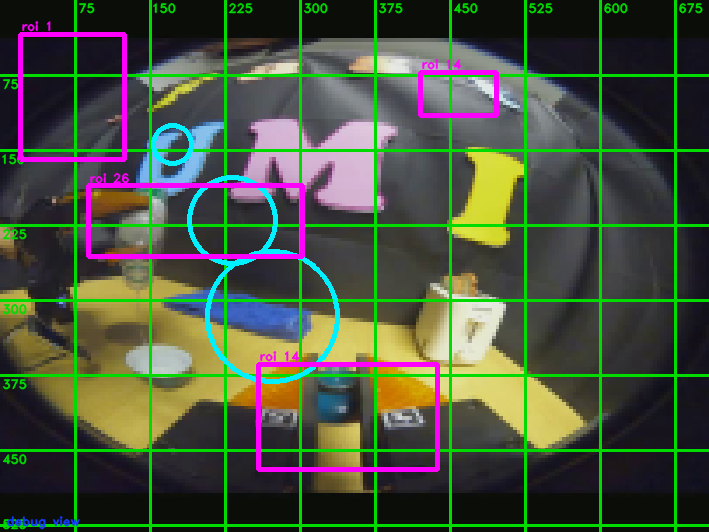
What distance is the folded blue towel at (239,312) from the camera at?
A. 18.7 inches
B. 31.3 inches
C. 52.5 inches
A
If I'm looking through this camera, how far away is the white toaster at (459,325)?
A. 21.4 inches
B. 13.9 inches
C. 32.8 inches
B
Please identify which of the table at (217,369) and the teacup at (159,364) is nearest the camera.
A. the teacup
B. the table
A
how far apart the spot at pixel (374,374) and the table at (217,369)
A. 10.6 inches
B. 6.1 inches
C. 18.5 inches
A
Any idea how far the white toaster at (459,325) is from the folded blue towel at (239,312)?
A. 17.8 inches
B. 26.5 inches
A
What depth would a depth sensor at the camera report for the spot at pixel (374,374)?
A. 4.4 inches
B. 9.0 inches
A
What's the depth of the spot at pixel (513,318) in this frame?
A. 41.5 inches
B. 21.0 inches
B
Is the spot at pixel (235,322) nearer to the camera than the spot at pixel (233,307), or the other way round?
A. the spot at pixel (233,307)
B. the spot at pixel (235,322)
B
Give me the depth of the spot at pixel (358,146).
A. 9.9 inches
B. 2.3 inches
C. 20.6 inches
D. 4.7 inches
C
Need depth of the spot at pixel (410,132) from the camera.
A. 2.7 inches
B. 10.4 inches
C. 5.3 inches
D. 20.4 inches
D
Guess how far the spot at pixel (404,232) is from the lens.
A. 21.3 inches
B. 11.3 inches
A
